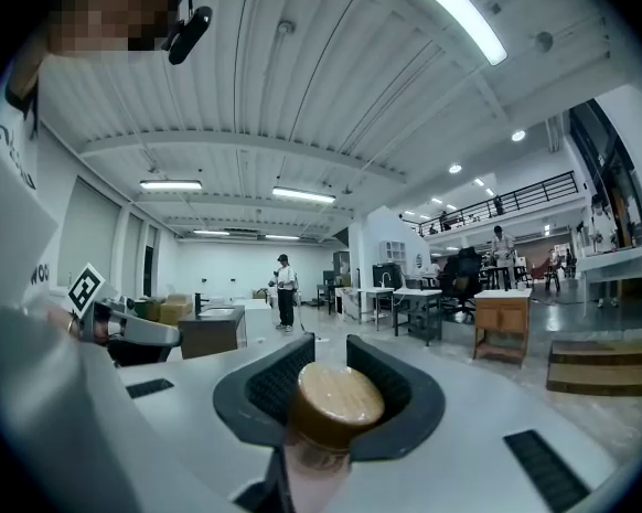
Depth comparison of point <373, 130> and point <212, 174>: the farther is point <212, 174>.
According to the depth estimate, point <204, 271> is 4.76 m from the camera.
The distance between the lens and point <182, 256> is 4.54 m.
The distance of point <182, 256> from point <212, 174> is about 3.50 m.
